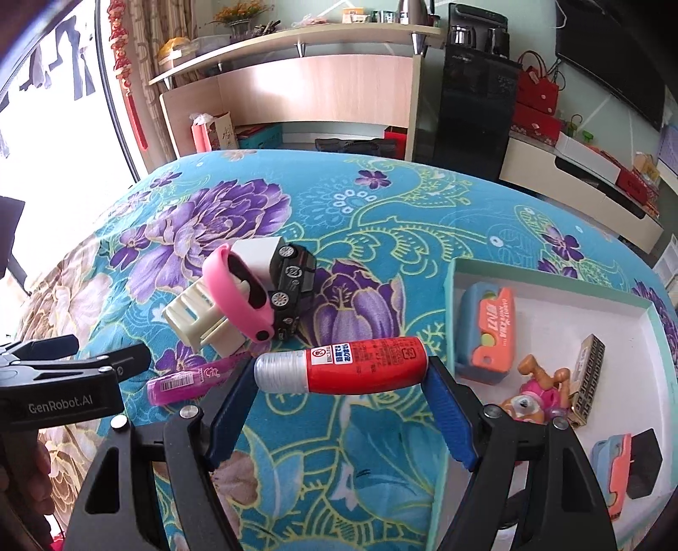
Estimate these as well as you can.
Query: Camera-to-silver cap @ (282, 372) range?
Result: 105 millimetres.
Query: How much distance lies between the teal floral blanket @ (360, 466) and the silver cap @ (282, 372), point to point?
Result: 71 millimetres.
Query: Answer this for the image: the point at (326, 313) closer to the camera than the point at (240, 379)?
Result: No.
